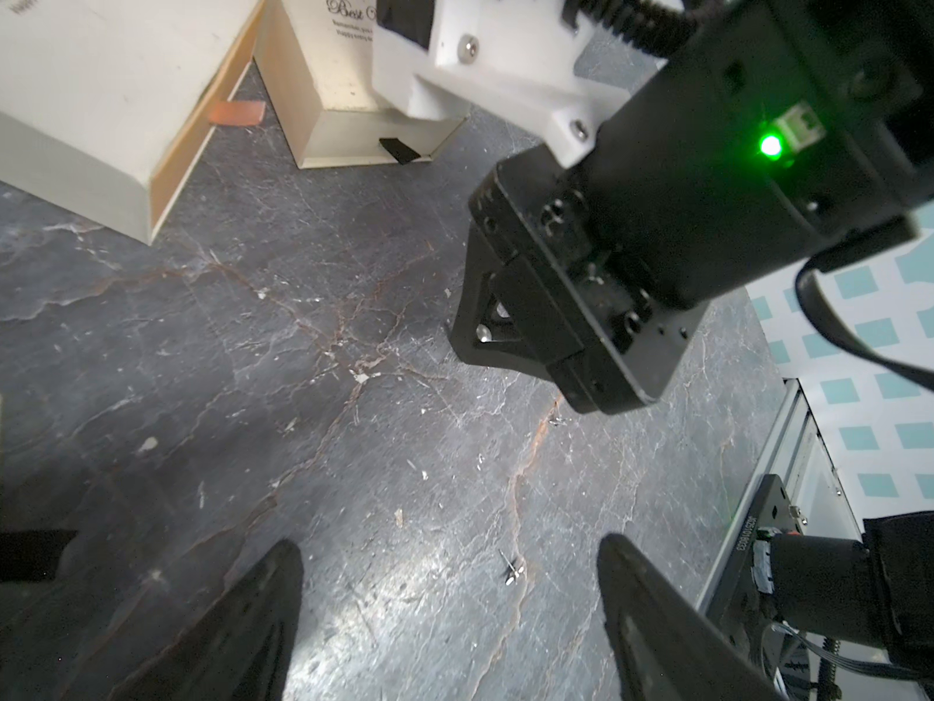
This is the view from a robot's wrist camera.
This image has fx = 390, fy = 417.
**Question:** Range to the cream box seen at (65,103) (centimeters)? Round it. Say it as you would aloud.
**Answer:** ten centimetres

**Question:** Horizontal and vertical move so the jaws point at the cream box seen at (65,103) (centimeters)? Round it. Say it as you would aloud.
**Answer:** nine centimetres left / nine centimetres up

